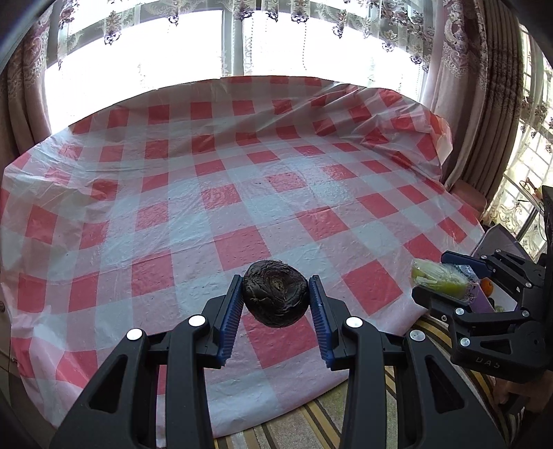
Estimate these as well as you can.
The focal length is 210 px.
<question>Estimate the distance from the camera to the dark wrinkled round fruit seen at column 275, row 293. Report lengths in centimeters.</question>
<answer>about 10.9 centimeters</answer>
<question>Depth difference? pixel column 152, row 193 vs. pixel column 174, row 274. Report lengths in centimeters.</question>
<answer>about 11.6 centimeters</answer>
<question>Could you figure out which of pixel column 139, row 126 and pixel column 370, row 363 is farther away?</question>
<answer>pixel column 139, row 126</answer>
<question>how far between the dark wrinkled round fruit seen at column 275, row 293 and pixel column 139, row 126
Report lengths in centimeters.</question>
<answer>about 52.9 centimeters</answer>
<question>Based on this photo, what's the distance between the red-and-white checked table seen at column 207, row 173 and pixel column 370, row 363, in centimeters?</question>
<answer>about 39.1 centimeters</answer>
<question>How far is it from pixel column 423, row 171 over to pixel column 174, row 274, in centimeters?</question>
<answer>about 52.9 centimeters</answer>
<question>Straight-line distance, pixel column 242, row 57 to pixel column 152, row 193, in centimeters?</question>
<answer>about 53.2 centimeters</answer>
